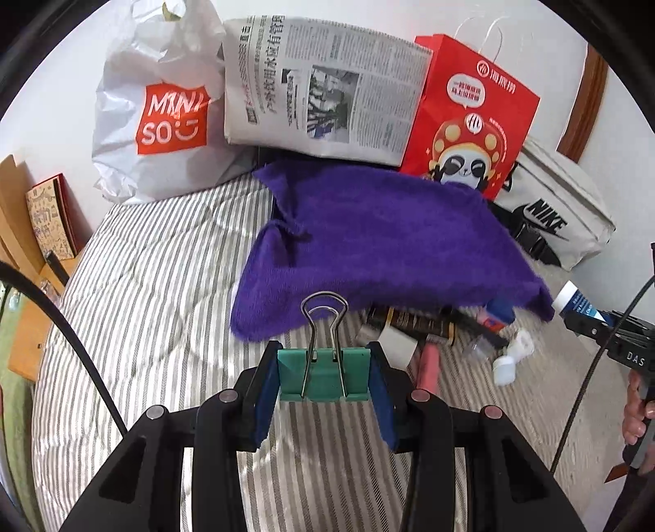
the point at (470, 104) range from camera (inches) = 9.9
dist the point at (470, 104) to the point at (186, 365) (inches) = 18.5
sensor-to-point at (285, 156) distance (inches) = 11.9
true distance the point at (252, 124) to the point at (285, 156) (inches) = 4.4
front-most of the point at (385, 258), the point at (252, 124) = point at (252, 124)
